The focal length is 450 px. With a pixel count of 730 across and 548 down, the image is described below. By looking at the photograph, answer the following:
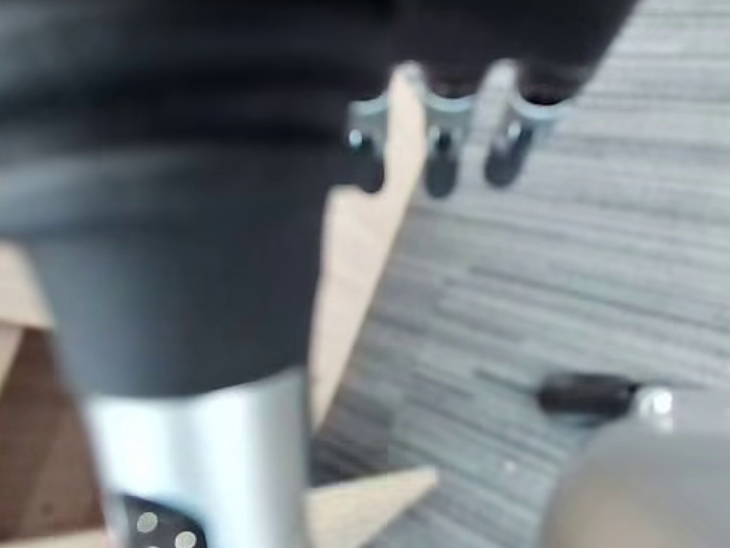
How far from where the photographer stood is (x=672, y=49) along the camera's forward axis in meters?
0.607

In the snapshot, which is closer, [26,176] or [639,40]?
[26,176]

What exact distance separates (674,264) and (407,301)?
0.352 m

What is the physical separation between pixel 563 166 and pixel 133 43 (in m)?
0.681

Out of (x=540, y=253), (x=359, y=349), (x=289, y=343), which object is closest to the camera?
(x=289, y=343)

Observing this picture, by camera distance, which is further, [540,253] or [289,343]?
[540,253]

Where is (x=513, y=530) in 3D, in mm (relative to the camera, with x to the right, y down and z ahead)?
(184, 318, 543)

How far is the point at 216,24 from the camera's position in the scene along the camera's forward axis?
4.5cm

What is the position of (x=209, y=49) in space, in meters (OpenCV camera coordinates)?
(-0.015, -0.022, 0.046)

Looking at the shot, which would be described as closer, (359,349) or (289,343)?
(289,343)

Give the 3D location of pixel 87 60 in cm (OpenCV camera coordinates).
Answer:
(-2.6, -2.0, 4.3)

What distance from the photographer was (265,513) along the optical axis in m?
0.062

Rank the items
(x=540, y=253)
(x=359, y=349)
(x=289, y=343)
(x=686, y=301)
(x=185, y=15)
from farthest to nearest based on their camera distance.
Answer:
1. (x=359, y=349)
2. (x=540, y=253)
3. (x=686, y=301)
4. (x=289, y=343)
5. (x=185, y=15)

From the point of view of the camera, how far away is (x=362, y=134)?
0.131 meters

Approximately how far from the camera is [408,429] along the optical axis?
643 mm

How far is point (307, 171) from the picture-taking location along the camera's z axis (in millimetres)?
59

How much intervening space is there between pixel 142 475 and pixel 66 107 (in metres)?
0.043

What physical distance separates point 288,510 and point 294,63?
0.060 m

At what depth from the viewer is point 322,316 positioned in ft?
2.180

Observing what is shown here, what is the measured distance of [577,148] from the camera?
2.088 ft

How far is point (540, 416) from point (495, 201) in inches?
12.28

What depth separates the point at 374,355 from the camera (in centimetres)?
70.4

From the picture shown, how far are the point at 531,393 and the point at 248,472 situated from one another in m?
0.583
